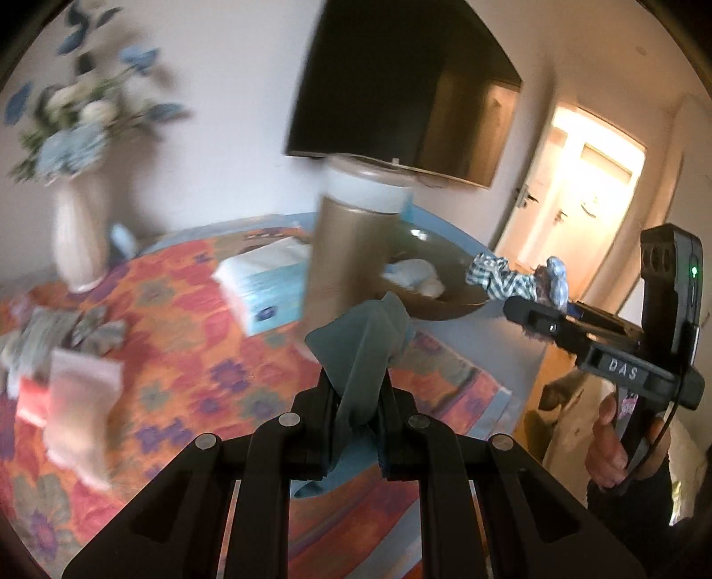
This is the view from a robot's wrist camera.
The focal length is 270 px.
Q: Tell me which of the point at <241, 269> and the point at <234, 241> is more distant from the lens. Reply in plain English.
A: As for the point at <241, 269> and the point at <234, 241>, the farther away is the point at <234, 241>.
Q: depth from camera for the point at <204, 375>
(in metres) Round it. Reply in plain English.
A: From the look of it, the point at <204, 375> is 0.22 m from the camera.
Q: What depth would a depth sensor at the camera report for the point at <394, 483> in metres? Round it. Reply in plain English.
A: The depth of the point at <394, 483> is 0.19 m.
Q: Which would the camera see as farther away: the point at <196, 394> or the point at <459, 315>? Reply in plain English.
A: Of the point at <196, 394> and the point at <459, 315>, the more distant from the viewpoint is the point at <459, 315>.
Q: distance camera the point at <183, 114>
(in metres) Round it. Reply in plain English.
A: The estimated depth of the point at <183, 114> from the camera is 0.30 m.
